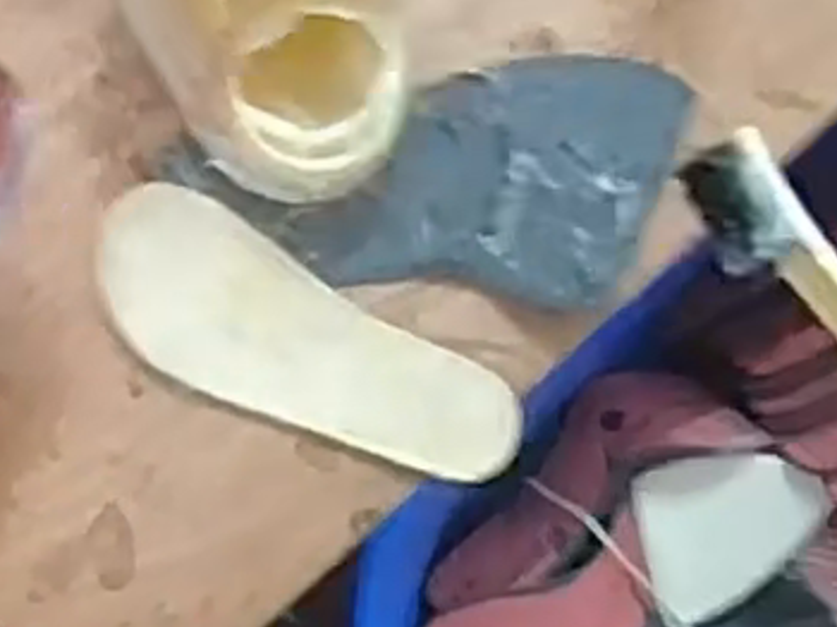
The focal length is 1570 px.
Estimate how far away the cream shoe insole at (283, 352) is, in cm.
63.0
